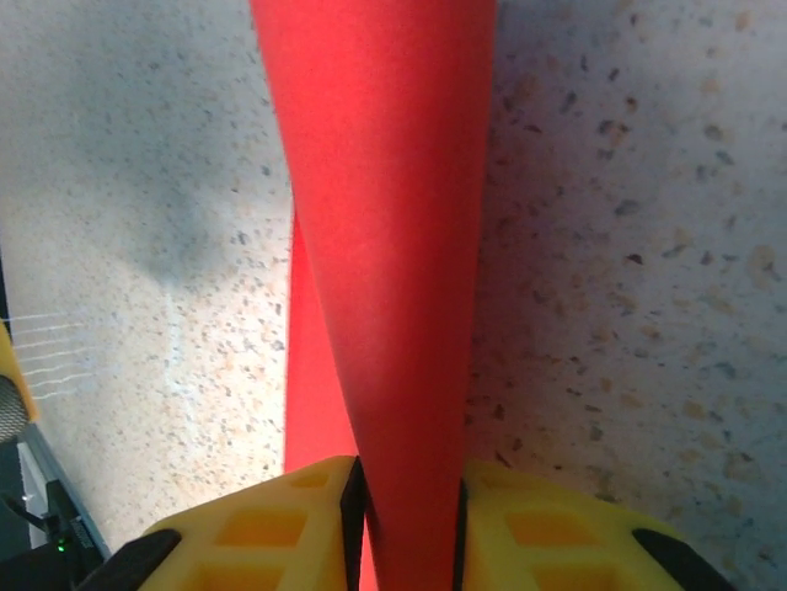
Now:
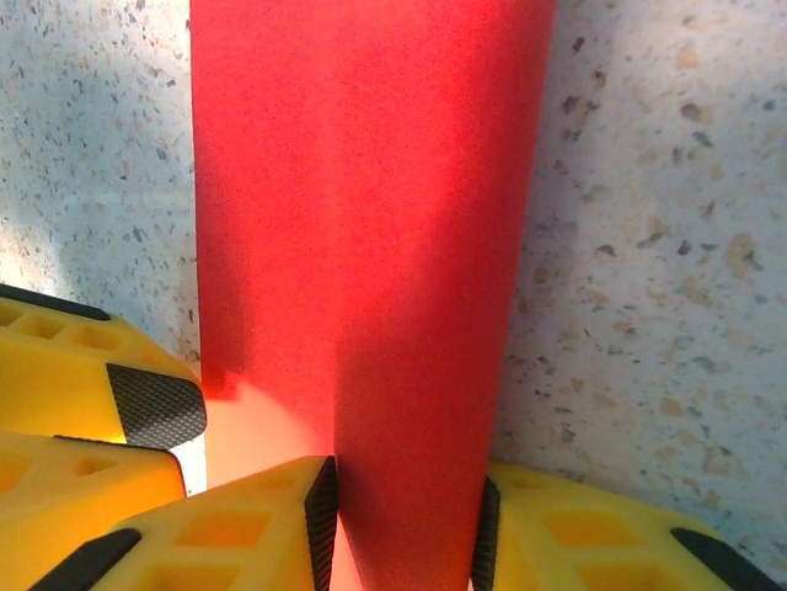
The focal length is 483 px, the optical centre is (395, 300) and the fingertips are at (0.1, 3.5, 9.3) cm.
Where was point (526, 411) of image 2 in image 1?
[559, 409]
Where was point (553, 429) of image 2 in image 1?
[583, 426]
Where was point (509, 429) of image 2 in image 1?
[543, 424]
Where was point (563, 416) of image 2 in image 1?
[593, 415]
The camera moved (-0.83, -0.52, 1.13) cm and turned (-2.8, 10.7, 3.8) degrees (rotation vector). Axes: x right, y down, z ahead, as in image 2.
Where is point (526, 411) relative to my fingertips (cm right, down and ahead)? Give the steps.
Match in image 1: (559, 409)
Lens distortion: small
Corrected for the turn = (559, 409) rotated by (2.8, -10.7, -3.8) degrees = (468, 373)
Shift in x = 468 - 526 = -58 px
Pixels from centre = 468 - 395 = 73 px
Depth = (focal length * move right - pixels from centre * move ahead) / shift = (483 * (-0.83) - 73 * 1.13) / (-58) = (-400.89 - 82.49) / (-58) = -483.38 / (-58) = 8.3 cm
Right of the camera = (x - centre x) * depth / focal length = (526 - 395) * 8.3 / 483 = 2.3 cm
Down from the camera = (y - centre y) * depth / focal length = (411 - 300) * 8.3 / 483 = 1.9 cm
Offset = (right, down, depth) - fingertips = (2.3, 1.9, 8.3) - (0.1, 3.5, 9.3) = (2.2, -1.6, -1.0) cm
Would closing now pinch that exact spot? maybe
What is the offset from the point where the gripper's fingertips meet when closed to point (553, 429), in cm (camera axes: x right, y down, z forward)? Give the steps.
Match in image 1: (583, 426)
Lens distortion: small
Corrected for the turn = (583, 426) rotated by (2.8, -10.7, -3.8) degrees = (490, 386)
Shift in x = 490 - 553 = -63 px
Pixels from centre = 490 - 395 = 95 px
Depth = (focal length * move right - pixels from centre * move ahead) / shift = (483 * (-0.83) - 95 * 1.13) / (-63) = (-400.89 - 107.35) / (-63) = -508.24 / (-63) = 8.1 cm
Right of the camera = (x - centre x) * depth / focal length = (553 - 395) * 8.1 / 483 = 2.6 cm
Down from the camera = (y - centre y) * depth / focal length = (429 - 300) * 8.1 / 483 = 2.2 cm
Offset = (right, down, depth) - fingertips = (2.6, 2.2, 8.1) - (0.1, 3.5, 9.3) = (2.5, -1.3, -1.2) cm
Would closing now pinch that exact spot? maybe
